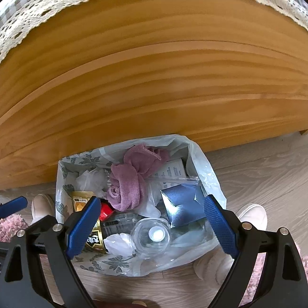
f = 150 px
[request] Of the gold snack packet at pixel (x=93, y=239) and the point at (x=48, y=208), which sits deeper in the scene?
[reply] The point at (x=48, y=208).
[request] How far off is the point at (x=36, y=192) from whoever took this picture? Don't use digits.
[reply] Four hundred twenty-two millimetres.
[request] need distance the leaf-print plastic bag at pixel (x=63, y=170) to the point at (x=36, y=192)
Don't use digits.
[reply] Three hundred sixty millimetres.
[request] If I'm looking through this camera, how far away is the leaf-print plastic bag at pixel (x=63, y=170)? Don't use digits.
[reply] Two hundred forty-one millimetres.
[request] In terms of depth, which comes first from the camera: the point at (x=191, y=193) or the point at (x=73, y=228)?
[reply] The point at (x=73, y=228).
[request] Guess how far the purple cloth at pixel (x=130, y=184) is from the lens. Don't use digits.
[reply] Two hundred twenty-two millimetres.
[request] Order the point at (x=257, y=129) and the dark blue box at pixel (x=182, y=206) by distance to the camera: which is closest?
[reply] The dark blue box at pixel (x=182, y=206).
